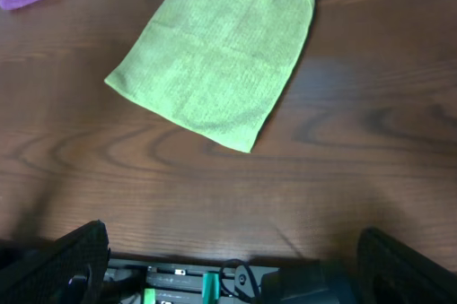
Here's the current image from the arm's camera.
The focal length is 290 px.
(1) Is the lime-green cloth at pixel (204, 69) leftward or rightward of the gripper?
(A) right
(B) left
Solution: B
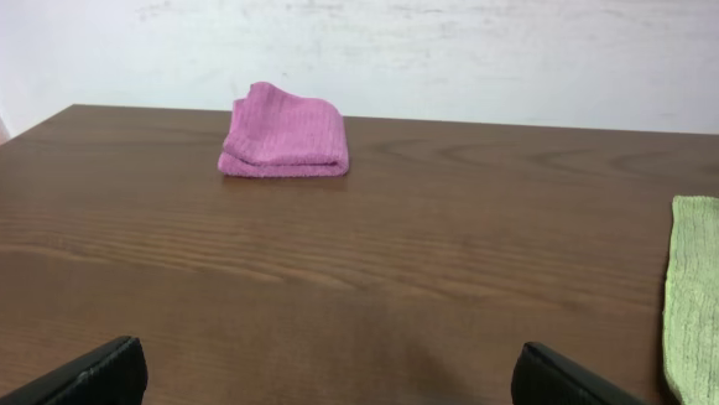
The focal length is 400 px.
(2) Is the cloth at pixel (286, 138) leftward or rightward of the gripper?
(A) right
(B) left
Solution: B
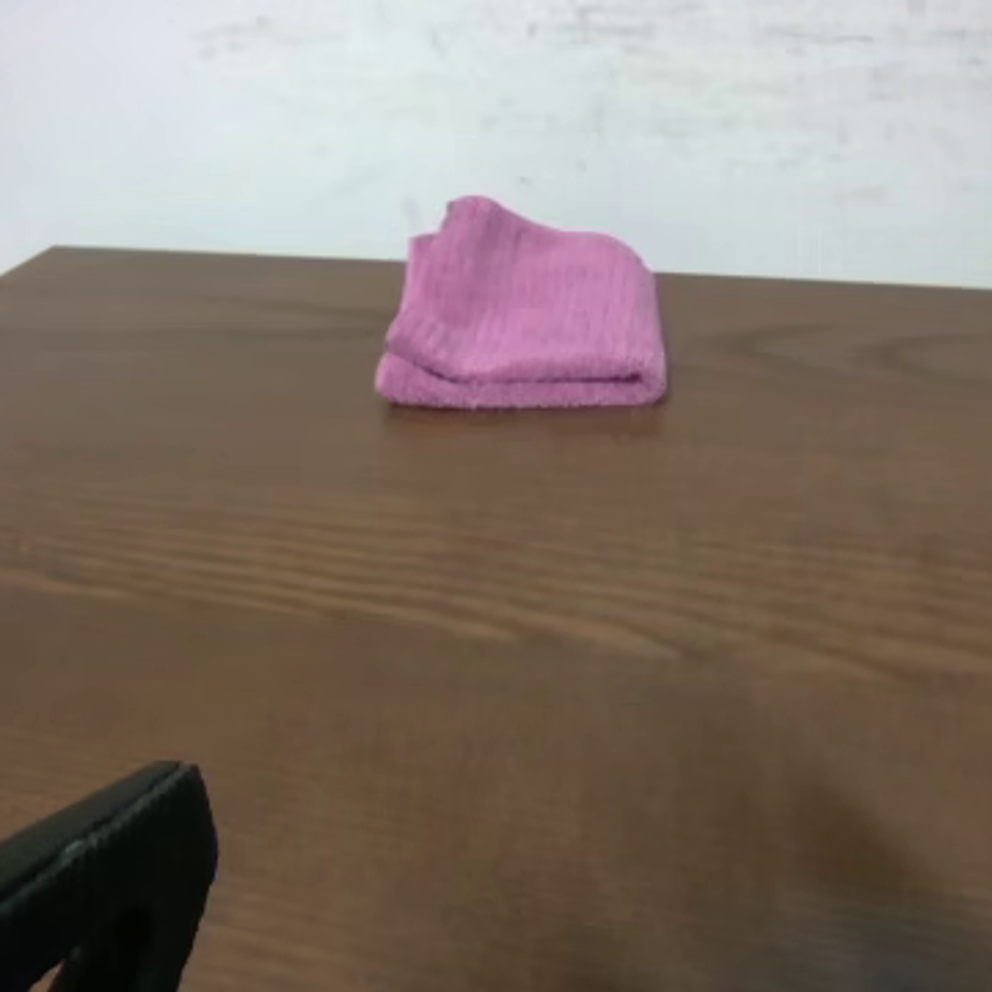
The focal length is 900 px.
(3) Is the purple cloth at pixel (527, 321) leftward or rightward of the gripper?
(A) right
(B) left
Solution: B
